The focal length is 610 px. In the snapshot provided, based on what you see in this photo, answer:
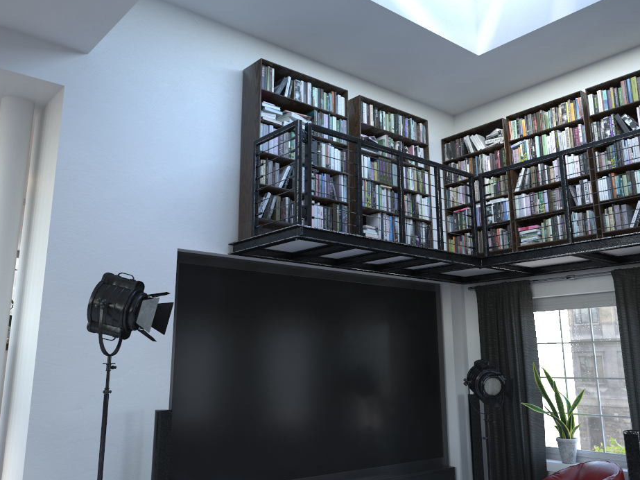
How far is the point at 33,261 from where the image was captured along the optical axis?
14.6ft

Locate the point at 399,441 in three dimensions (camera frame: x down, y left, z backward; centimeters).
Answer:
(202, -80, -627)

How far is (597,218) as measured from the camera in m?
5.76

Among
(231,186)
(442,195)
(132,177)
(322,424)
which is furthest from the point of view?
(442,195)

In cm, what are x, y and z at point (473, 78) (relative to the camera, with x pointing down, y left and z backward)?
(-174, -166, -657)

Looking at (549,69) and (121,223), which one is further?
(549,69)

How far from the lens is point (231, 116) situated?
5409 mm

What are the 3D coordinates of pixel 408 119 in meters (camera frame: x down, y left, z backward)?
(-1.31, -0.96, -6.61)

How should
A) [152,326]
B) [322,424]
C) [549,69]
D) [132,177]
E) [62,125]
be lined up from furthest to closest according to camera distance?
[549,69] → [322,424] → [132,177] → [62,125] → [152,326]

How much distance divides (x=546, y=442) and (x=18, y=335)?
5026mm

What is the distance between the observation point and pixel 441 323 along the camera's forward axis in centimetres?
697

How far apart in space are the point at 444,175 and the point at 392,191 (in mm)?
1278

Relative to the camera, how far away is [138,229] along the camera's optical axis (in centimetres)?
469

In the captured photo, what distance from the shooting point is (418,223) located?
6.41 metres

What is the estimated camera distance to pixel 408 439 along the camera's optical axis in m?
6.35

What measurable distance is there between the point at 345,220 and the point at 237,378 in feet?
5.62

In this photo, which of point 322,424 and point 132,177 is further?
point 322,424

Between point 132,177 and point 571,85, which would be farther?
point 571,85

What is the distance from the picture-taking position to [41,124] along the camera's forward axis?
483 centimetres

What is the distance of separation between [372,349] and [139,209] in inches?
109

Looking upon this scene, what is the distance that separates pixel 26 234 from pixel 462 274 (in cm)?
442

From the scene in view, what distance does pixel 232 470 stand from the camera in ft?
16.5

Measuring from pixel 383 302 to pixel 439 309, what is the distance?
91cm
